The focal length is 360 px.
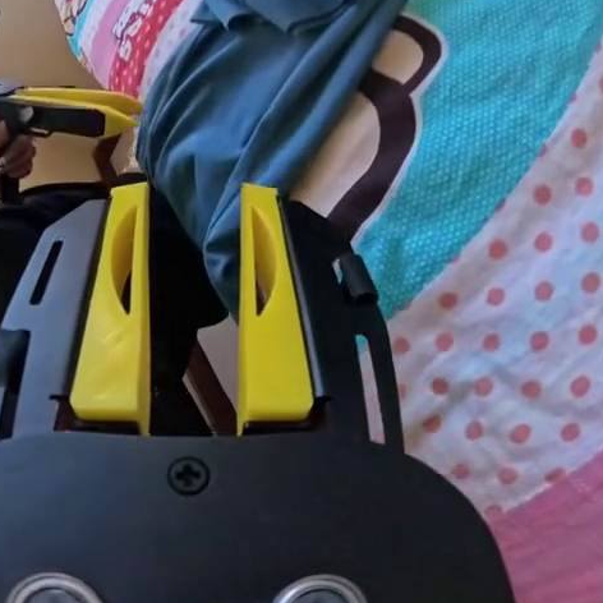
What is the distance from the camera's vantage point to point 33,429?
52mm

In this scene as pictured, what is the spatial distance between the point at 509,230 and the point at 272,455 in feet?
0.439

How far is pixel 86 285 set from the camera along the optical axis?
0.240 ft

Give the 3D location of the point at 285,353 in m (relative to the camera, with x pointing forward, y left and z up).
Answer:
(0.077, 0.003, -0.011)

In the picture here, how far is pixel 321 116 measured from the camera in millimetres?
170

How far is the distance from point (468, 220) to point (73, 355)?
0.497 ft

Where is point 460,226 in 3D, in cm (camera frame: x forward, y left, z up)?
(15.0, -7.0, 2.8)

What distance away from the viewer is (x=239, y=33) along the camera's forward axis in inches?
7.32

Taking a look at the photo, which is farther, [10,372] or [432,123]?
[432,123]

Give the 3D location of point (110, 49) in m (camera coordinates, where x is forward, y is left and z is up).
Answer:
(0.310, 0.219, 0.301)

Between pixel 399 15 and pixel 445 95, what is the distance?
0.177ft

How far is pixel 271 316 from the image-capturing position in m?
0.082

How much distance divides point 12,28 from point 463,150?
143.9cm

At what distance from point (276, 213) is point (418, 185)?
0.269 ft

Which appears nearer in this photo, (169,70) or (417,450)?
(417,450)

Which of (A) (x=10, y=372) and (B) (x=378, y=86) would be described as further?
(B) (x=378, y=86)

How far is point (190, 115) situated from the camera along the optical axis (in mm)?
218

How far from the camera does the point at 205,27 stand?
0.201 metres

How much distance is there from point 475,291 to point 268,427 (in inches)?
4.55

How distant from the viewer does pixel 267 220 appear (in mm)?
101

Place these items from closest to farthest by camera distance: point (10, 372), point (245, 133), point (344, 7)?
point (10, 372) → point (344, 7) → point (245, 133)

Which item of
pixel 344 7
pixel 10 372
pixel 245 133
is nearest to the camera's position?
pixel 10 372

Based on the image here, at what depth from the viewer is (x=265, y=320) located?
0.264 feet
